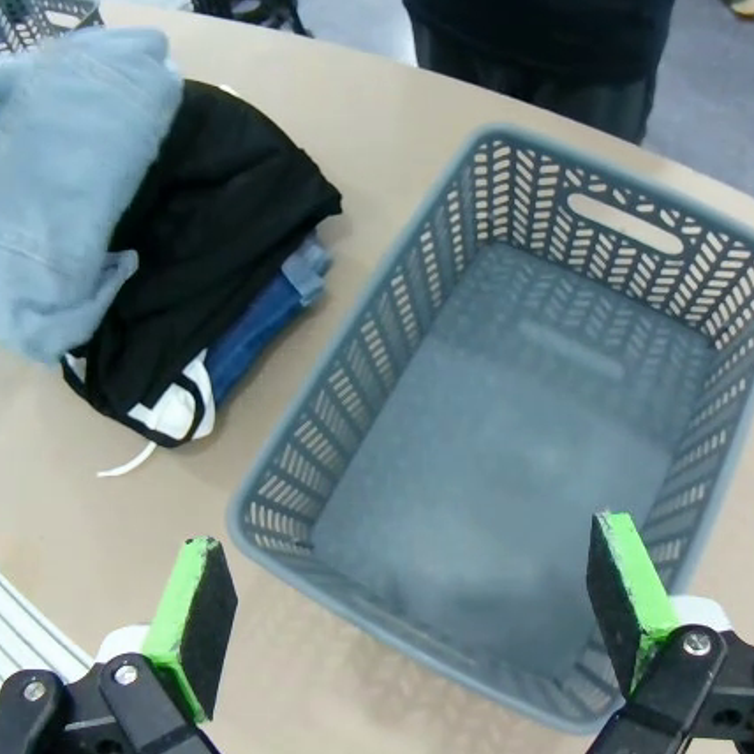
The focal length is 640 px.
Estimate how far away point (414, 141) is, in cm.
54.8
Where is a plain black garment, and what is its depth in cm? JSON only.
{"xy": [569, 9], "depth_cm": 58.6}
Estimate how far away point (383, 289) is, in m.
0.367
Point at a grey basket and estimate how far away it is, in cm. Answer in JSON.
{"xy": [538, 370], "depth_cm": 46.1}
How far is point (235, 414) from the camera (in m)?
0.465
